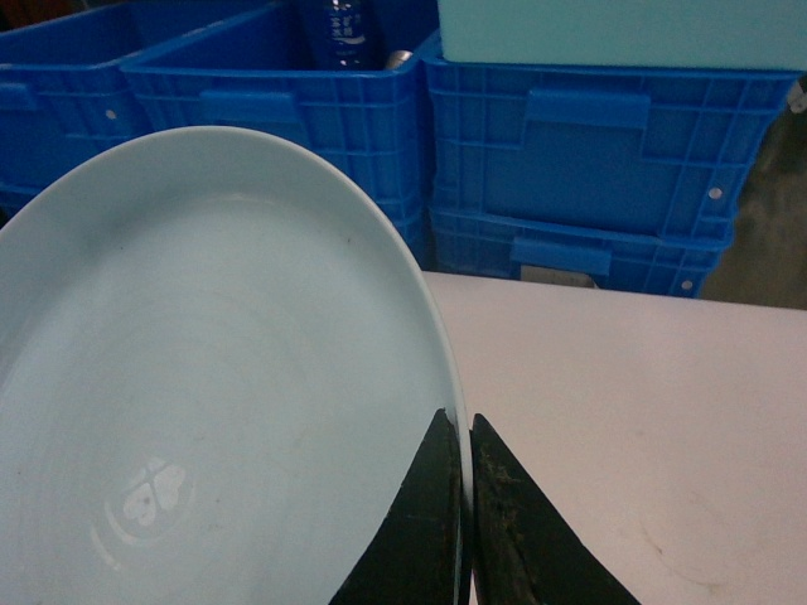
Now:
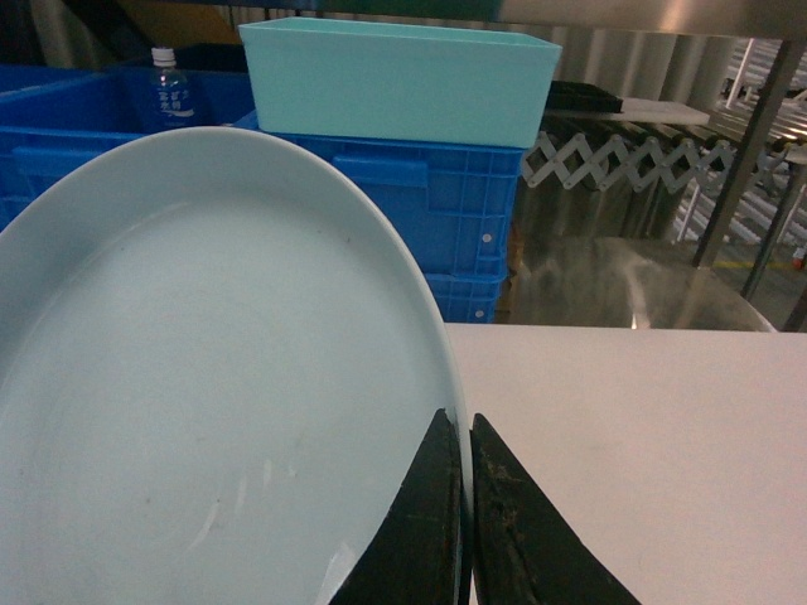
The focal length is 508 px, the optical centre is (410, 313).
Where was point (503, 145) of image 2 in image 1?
[769, 68]
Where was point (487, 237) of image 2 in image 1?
[716, 192]
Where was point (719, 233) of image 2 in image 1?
out of view
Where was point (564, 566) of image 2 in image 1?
on the gripper
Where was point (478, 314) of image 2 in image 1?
[685, 286]
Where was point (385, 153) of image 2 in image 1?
[595, 84]
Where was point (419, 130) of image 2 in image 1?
[646, 52]
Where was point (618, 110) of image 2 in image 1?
out of view
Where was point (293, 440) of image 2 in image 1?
moved
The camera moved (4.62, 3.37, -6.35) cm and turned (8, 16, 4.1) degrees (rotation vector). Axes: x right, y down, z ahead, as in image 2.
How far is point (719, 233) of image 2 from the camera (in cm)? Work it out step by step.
Same point in image 1: out of view, so can't triangulate
Estimated depth ≈ 134.1 cm
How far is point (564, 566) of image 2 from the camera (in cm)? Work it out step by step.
Same point in image 1: it moves with the camera, so can't triangulate
Estimated depth ≈ 6.3 cm
